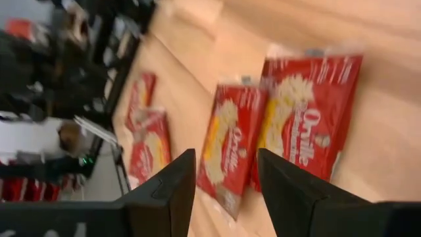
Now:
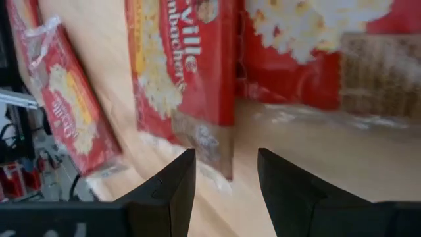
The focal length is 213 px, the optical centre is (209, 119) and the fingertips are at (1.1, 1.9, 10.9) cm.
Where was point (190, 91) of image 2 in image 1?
[230, 178]
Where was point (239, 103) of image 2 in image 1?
[248, 189]
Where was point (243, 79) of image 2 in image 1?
[251, 179]
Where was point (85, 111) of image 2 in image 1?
[162, 164]
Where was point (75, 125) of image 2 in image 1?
[152, 170]
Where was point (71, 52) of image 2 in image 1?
[166, 130]
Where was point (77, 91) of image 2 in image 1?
[162, 151]
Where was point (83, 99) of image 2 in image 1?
[163, 157]
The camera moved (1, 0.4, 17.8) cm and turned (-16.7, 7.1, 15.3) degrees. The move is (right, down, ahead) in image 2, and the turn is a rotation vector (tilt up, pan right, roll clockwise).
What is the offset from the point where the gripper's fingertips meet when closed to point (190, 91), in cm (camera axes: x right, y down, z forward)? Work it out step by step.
In image 1: (230, 178)
Lens distortion: small, but there's too little parallax to triangulate reliably
Depth ~ 11.8 cm
Right of the camera = (x - centre x) * depth / focal length = (190 - 209) * 11.8 / 213 = -1.1 cm
Down from the camera = (y - centre y) * depth / focal length = (91 - 119) * 11.8 / 213 = -1.6 cm
Offset = (right, down, depth) - fingertips = (-1.1, -1.6, 11.8) - (1.1, 1.9, 10.9) = (-2.2, -3.5, 0.9) cm
Would closing now pinch that exact spot? no
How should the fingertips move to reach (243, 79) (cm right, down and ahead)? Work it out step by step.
In image 1: (251, 179)
Lens distortion: small
Without the rotation = (251, 179) rotated by (16.7, -7.1, -15.3) degrees = (229, 107)
Parallax in y = 107 - 79 = 28 px
Pixels from centre = 107 - 119 = -12 px
Depth = (focal length * move down - pixels from centre * move ahead) / parallax = (213 * 0.4 - (-12) * 17.8) / 28 = (85.2 - (-213.6)) / 28 = 298.8 / 28 = 10.7 cm
Right of the camera = (x - centre x) * depth / focal length = (243 - 209) * 10.7 / 213 = 1.7 cm
Down from the camera = (y - centre y) * depth / focal length = (79 - 119) * 10.7 / 213 = -2.0 cm
Offset = (right, down, depth) - fingertips = (1.7, -2.0, 10.7) - (1.1, 1.9, 10.9) = (0.6, -3.9, -0.2) cm
Would closing now pinch that exact spot? no
